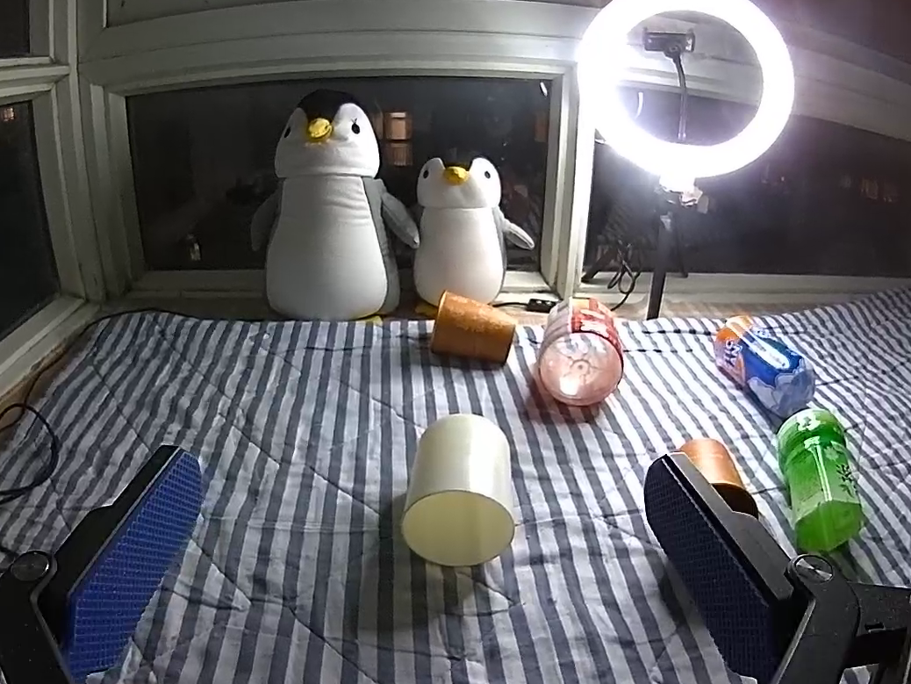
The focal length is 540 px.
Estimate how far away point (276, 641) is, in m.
0.273
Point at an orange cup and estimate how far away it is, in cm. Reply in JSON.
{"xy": [469, 329], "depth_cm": 56.8}
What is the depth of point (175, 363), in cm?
56.9
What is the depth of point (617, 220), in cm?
75.8
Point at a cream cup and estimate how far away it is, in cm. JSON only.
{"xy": [461, 505], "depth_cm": 31.9}
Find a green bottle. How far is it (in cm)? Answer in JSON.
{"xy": [816, 483], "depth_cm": 31.4}
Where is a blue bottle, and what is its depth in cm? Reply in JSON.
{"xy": [768, 364], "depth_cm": 47.4}
